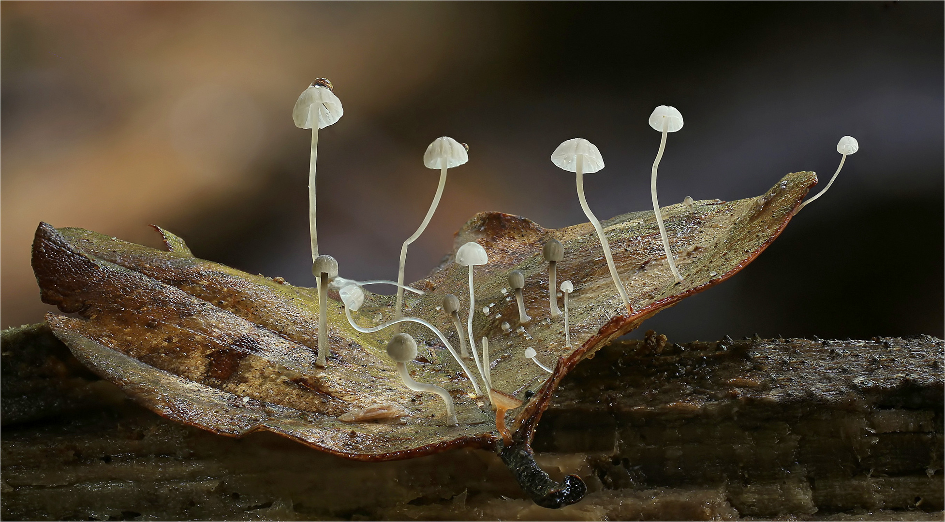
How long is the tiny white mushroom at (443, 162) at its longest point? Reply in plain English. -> The longest measurement of the tiny white mushroom at (443, 162) is around 1.5 cm.
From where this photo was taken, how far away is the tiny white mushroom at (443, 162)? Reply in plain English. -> The tiny white mushroom at (443, 162) appears at a camera distance of 5.1 cm.
